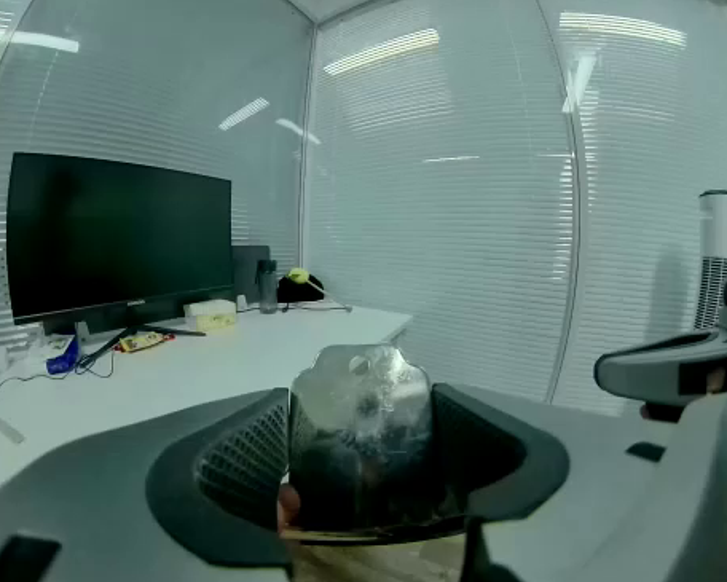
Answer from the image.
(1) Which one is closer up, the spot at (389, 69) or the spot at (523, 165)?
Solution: The spot at (523, 165)
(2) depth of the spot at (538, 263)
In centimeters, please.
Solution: Roughly 71.1 cm
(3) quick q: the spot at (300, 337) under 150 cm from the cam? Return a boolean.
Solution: True
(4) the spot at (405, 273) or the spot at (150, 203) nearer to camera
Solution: The spot at (150, 203)
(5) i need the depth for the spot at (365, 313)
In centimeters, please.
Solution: Roughly 91.1 cm
